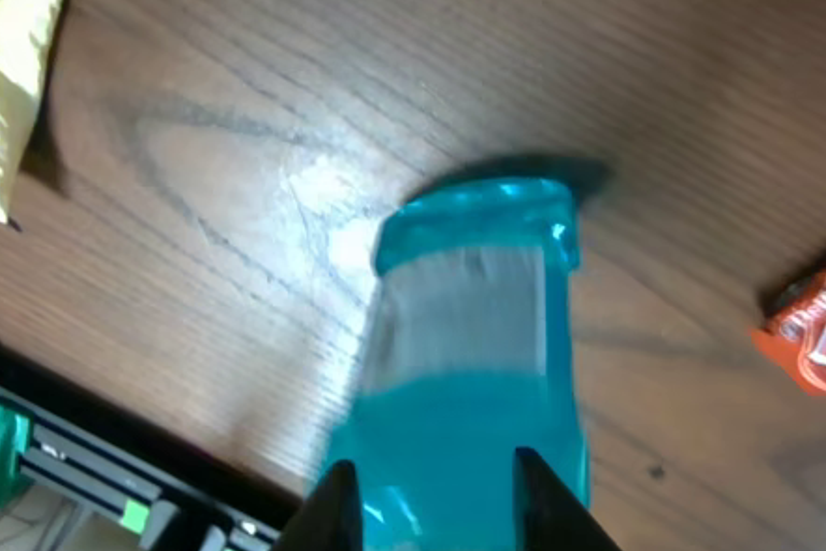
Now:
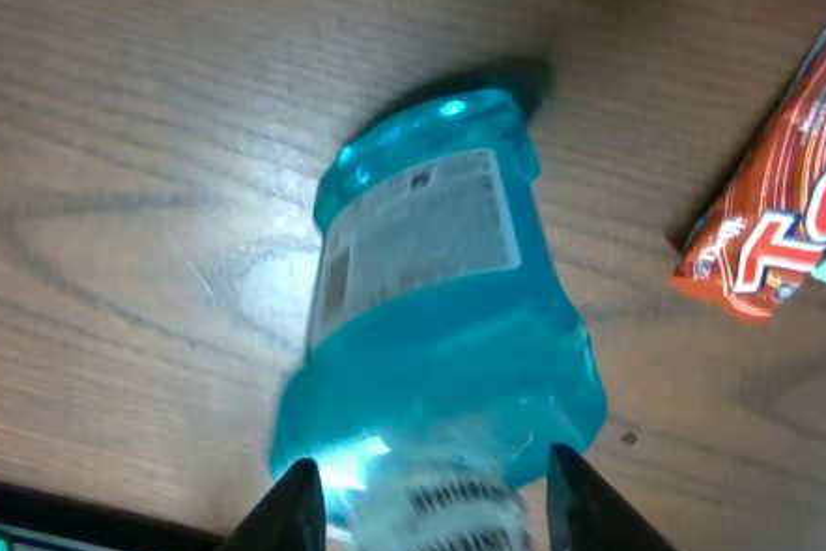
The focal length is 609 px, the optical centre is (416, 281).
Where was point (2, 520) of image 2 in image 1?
[32, 399]
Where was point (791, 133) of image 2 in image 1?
out of view
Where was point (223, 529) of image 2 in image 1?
[236, 461]
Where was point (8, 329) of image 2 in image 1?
[94, 219]
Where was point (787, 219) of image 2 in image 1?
out of view
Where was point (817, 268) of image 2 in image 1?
out of view
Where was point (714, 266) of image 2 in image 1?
[800, 330]
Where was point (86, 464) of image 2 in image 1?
[126, 367]
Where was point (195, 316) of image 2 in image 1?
[281, 253]
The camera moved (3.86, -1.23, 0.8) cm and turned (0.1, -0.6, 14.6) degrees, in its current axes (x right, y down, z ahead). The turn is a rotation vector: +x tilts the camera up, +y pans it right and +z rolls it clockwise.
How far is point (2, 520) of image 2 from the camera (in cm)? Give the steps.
Match in image 1: (32, 399)
Lens distortion: small
Corrected for the turn = (32, 399) rotated by (-0.1, 0.6, -14.6) degrees = (83, 491)
Parallax in x = 83 - 2 = 81 px
Pixels from centre = 83 - 416 = -333 px
Depth = (focal length × move right - pixels from centre × move ahead) / parallax = (609 × 3.86 - (-333) × 0.8) / 81 = (2350.74 - (-266.4)) / 81 = 2617.14 / 81 = 32.3 cm
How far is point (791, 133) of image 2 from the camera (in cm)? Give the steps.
Match in image 1: out of view, so can't triangulate
Estimated depth ≈ 19.1 cm
